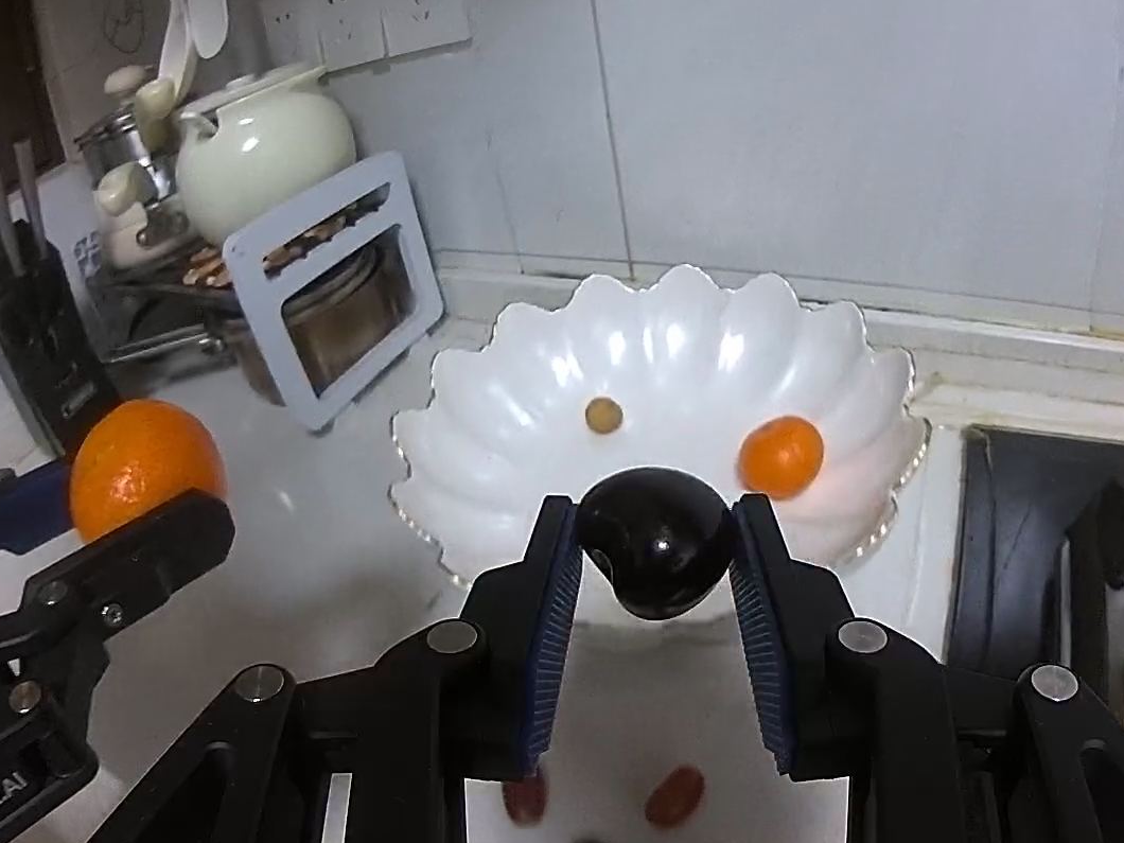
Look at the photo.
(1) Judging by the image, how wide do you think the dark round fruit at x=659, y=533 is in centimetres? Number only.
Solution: 2.5
